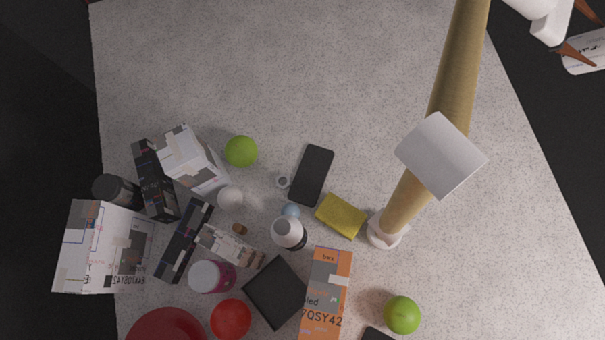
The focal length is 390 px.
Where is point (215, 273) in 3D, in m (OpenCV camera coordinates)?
(-0.165, 0.195, 0.735)

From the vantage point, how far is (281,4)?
1039 mm

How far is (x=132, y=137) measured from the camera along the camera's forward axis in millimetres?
978

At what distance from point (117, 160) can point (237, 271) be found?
0.414m

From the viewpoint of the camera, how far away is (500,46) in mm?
1725

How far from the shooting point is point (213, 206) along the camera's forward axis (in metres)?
0.893

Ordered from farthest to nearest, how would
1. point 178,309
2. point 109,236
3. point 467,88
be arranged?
point 178,309
point 109,236
point 467,88

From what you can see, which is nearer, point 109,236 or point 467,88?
point 467,88

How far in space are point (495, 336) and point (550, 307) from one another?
123mm

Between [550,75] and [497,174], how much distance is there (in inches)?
43.66

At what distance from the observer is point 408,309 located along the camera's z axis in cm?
73.4

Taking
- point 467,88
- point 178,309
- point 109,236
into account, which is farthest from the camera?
point 178,309

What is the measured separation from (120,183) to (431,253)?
0.669 meters

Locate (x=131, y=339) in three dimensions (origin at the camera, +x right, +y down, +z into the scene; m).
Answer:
(-0.361, 0.358, 0.822)

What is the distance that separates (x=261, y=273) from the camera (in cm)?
84.5

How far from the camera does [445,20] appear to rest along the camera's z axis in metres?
0.970

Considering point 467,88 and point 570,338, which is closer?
point 467,88

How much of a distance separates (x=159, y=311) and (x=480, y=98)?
2.816 feet

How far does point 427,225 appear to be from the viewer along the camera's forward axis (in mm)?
837

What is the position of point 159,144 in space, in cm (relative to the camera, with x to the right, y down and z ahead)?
(-26.6, -4.7, 72.4)

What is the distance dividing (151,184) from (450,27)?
65.3 cm

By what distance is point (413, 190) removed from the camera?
407 millimetres
